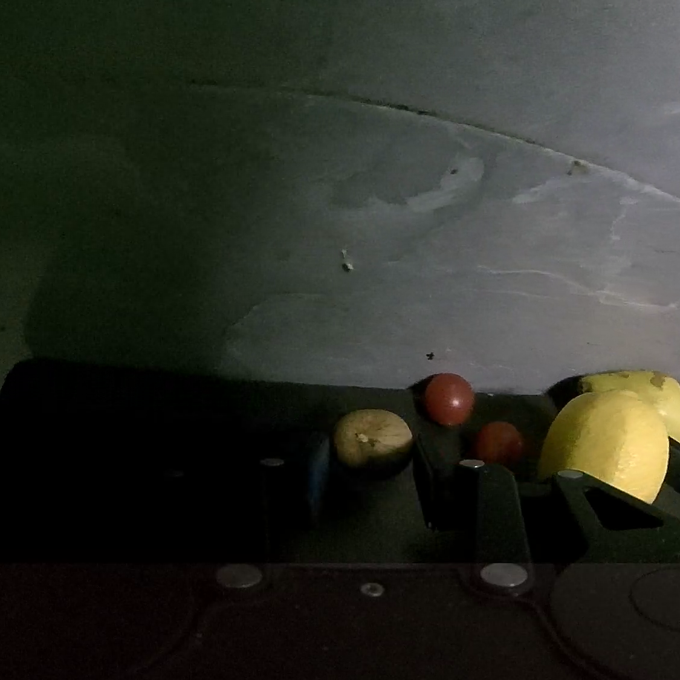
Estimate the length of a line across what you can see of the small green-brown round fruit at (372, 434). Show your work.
Actual size ≈ 2.2 cm
Edges: (372, 408), (372, 469)
Apparent size = 469 - 408 = 61 px
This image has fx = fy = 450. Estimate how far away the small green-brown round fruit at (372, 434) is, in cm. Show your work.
Distance from the camera = focal length × actual size / apparent size = 450 × 2.2 / 61 = 16.2 cm
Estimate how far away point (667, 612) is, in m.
0.04
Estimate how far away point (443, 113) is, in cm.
11.3
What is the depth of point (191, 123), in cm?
10.8
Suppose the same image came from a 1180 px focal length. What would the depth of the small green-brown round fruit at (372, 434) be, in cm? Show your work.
Distance from the camera = focal length × actual size / apparent size = 1180 × 2.2 / 61 = 42.6 cm
